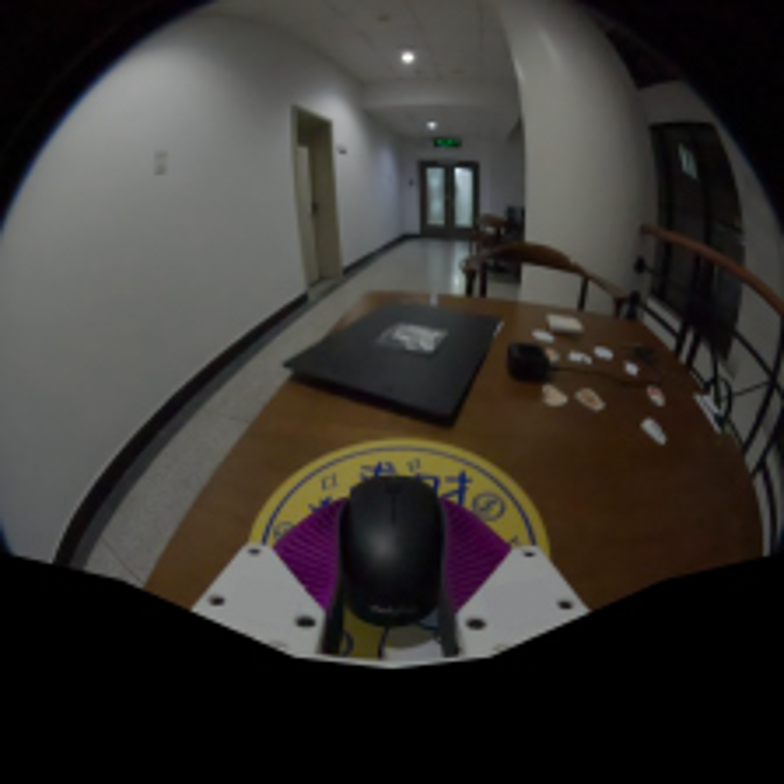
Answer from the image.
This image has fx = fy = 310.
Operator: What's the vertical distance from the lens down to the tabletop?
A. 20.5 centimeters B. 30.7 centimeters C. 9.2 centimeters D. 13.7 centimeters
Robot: A
